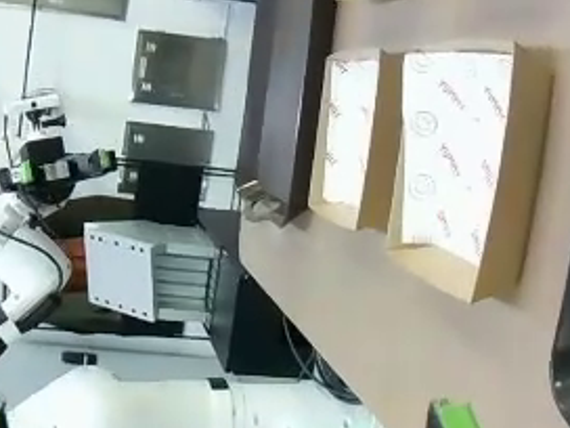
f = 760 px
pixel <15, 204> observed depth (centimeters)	97
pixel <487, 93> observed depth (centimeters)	44
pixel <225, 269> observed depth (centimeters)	193
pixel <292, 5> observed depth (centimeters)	94
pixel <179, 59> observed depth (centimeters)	448
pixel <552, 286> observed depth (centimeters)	39
